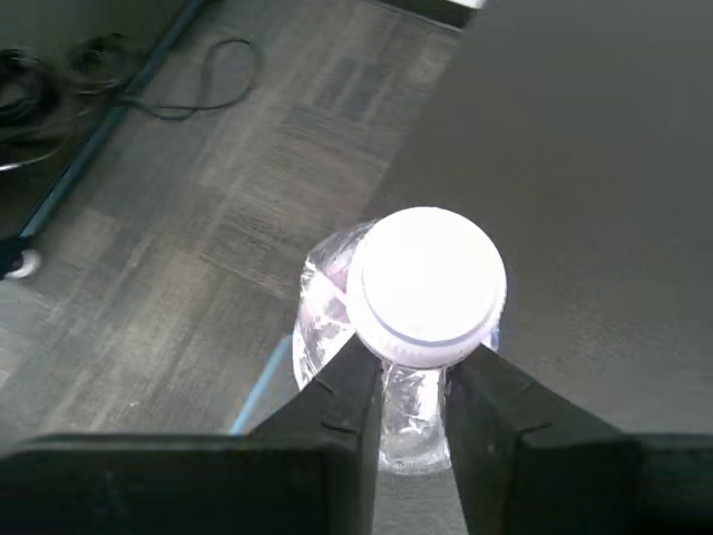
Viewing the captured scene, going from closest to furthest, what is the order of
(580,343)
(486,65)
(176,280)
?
1. (580,343)
2. (486,65)
3. (176,280)

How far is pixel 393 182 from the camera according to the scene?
29.1 cm

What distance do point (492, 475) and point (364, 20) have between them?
5.432 feet

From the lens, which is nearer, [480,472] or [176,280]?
[480,472]

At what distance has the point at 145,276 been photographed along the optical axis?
1.21 meters

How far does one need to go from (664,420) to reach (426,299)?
0.24m

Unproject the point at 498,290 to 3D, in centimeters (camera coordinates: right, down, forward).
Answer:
(2.4, 0.4, 7.9)

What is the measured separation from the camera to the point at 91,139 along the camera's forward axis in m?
1.30

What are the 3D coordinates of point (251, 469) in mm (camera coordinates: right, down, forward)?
(-9, 16, 34)

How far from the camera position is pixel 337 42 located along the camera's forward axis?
1446mm

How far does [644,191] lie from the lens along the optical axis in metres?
0.29

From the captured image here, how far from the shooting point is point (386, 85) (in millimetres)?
1392

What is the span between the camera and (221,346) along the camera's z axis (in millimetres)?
1151

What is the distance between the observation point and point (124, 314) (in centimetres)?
118.3

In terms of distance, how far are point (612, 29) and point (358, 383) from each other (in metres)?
0.37

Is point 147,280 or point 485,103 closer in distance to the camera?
point 485,103

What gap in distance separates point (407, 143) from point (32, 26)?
1.68 m

